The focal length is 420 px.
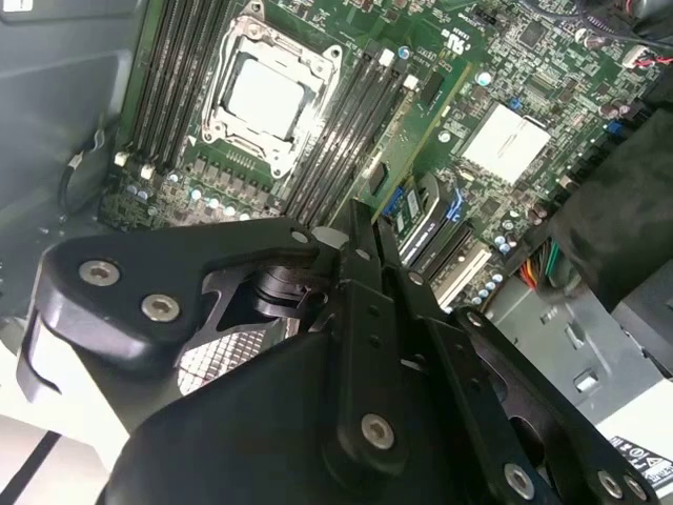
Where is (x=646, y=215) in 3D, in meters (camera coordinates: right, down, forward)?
(0.167, -0.018, 0.221)

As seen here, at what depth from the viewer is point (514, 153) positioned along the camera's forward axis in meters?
0.285

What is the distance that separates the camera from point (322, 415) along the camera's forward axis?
7.1 centimetres

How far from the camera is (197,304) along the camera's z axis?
7.9cm

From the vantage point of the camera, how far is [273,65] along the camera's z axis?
0.889ft

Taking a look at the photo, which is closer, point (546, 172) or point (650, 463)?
point (650, 463)

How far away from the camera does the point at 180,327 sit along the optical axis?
0.072 m

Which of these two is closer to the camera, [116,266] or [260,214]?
[116,266]

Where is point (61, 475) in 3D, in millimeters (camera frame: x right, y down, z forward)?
(-1052, 868, 1584)

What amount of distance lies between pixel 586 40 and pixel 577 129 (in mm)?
56

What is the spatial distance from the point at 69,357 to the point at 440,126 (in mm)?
270

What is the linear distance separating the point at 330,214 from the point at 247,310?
0.738 ft

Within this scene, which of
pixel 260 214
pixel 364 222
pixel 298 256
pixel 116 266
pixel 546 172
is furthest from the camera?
pixel 260 214

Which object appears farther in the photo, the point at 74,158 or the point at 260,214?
the point at 260,214

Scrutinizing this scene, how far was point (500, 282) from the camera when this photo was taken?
0.348 metres

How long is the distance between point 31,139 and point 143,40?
102mm

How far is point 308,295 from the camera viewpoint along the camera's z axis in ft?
0.390

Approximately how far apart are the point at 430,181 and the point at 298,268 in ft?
0.583

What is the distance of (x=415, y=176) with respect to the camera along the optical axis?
0.309 metres

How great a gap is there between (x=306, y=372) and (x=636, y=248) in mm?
217

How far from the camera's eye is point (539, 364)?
279mm

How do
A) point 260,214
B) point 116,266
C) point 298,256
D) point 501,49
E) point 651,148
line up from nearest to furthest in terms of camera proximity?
1. point 116,266
2. point 298,256
3. point 651,148
4. point 501,49
5. point 260,214

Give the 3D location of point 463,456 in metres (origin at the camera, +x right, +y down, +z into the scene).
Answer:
(0.022, 0.036, 0.072)
